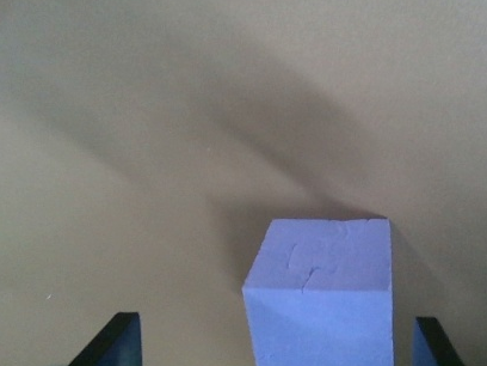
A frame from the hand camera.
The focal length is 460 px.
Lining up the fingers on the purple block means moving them 0.015 m to the right and 0.008 m up.
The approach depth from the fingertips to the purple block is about 0.023 m.
